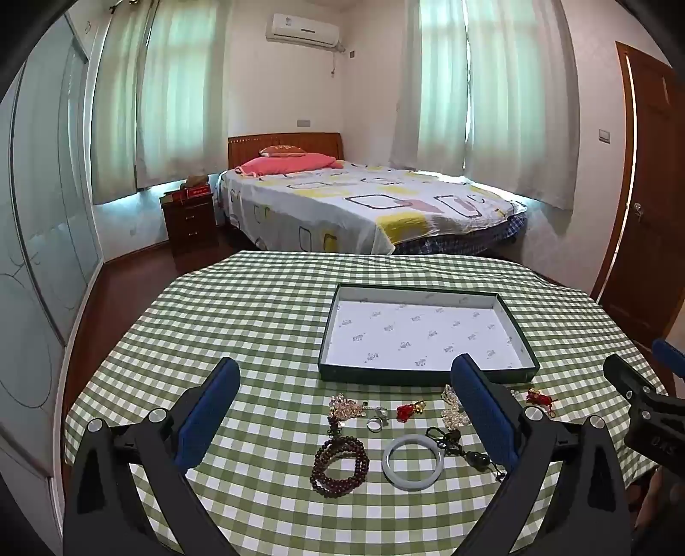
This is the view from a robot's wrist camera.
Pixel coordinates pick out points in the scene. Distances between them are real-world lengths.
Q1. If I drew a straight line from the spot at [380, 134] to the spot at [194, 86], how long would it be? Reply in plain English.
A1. The distance is about 1.92 meters.

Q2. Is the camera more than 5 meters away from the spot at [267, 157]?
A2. no

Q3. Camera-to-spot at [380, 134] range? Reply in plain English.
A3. About 2.35 meters from the camera.

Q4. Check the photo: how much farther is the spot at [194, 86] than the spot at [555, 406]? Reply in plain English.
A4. That's about 1.28 meters.

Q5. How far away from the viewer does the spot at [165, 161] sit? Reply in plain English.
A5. Somewhere near 1.70 meters.

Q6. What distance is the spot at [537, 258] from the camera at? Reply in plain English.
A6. 1.55 meters from the camera.

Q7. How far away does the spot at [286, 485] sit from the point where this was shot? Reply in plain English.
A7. Roughly 0.21 meters from the viewpoint.

